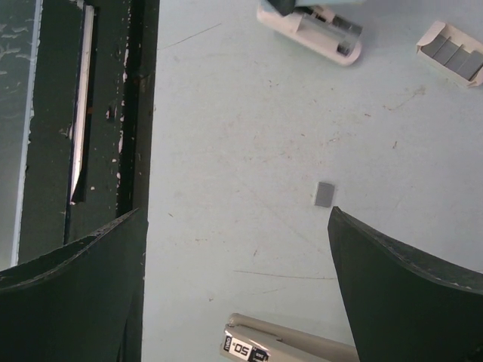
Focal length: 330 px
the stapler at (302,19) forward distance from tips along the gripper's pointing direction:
0.227 metres.
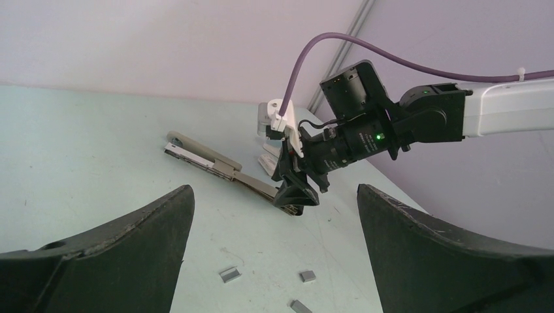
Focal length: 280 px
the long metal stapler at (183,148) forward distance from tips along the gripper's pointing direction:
0.273 metres.
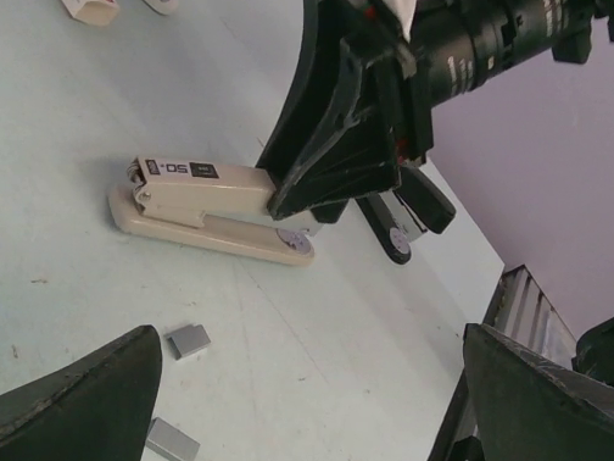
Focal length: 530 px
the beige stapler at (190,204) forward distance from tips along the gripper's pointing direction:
0.136 metres.
